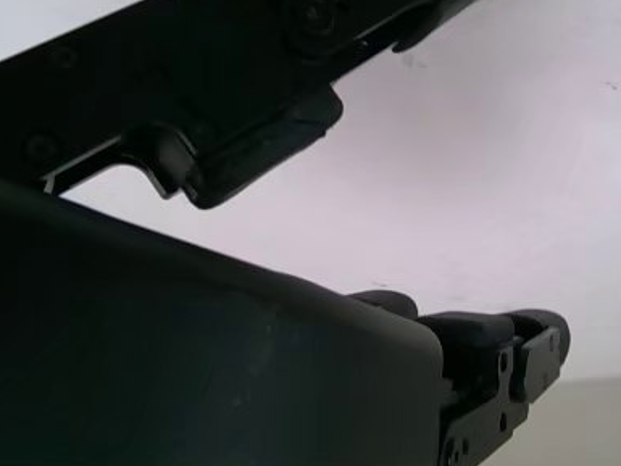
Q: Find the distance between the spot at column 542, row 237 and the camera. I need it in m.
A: Approximately 0.431 m
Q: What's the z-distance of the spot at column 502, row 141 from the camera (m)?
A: Approximately 0.346 m
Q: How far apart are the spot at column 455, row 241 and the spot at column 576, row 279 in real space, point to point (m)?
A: Approximately 0.122 m
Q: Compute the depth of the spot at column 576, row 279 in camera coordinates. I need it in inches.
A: Approximately 19.0 in
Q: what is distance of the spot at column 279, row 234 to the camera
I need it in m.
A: Approximately 0.432 m
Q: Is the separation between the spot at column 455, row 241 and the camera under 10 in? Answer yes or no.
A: No
